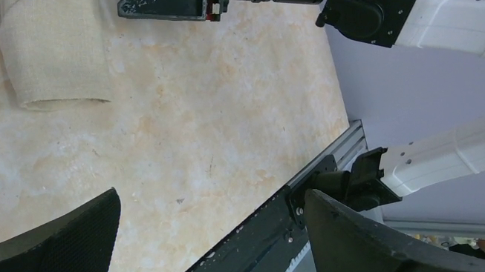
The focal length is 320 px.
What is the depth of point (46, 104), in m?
0.275
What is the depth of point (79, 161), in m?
0.303
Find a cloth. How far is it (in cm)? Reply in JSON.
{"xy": [50, 28], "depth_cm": 26.7}
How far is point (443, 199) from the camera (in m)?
0.771
